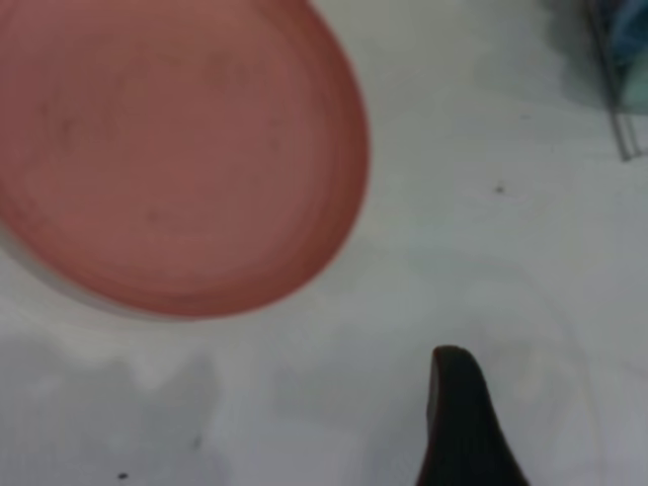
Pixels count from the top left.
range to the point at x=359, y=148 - 348 mm
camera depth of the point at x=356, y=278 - 344 mm
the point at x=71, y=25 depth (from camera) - 287 mm
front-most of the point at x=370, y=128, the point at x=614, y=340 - the point at x=370, y=128
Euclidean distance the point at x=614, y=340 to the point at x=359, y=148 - 237 mm
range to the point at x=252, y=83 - 332 mm
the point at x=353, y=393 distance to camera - 331 mm
